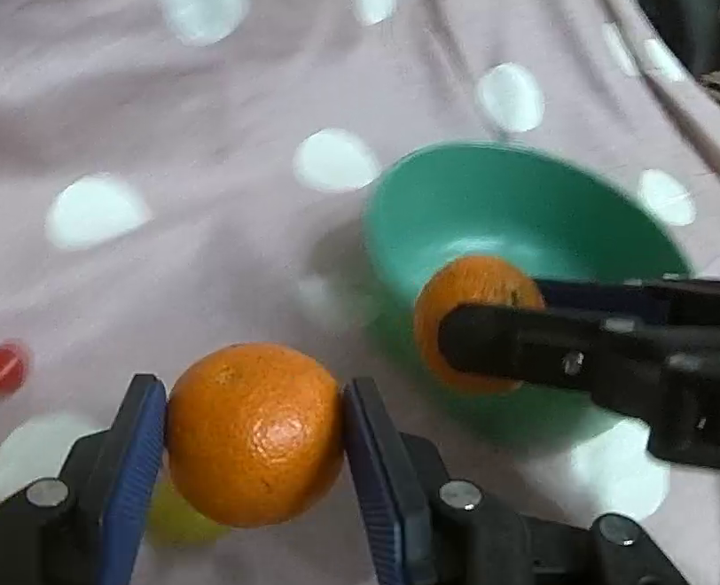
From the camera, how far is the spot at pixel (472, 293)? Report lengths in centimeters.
15.0 centimeters
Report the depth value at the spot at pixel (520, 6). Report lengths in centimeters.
50.1 centimeters
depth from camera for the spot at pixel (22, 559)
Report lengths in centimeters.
5.7 centimeters
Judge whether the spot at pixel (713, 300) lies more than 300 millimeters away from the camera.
nope
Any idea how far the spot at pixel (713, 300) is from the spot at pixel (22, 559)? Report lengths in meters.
0.187 meters
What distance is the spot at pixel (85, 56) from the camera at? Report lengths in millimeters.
297 millimeters
